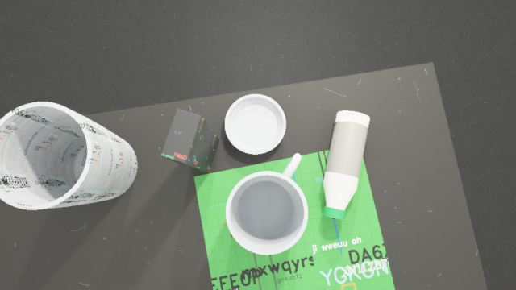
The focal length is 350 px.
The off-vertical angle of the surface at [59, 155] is 4 deg.
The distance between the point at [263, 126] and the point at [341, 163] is 12.8 centimetres.
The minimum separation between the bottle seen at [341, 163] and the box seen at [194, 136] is 16.0 centimetres.
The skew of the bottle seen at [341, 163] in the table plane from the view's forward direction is 16 deg.
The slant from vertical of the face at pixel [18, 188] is 2 deg.
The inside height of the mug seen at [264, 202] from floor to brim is 10.5 centimetres.
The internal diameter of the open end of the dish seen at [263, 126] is 8.2 centimetres.
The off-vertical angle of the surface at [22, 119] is 1 deg.
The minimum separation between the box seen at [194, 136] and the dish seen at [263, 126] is 1.3 centimetres.
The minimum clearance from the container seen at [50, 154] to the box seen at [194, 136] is 7.2 centimetres.
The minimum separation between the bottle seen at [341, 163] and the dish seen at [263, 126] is 6.8 centimetres.
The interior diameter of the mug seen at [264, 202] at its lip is 8.5 centimetres.
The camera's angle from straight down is 8 deg.
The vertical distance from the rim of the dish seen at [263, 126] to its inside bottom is 1.5 centimetres.
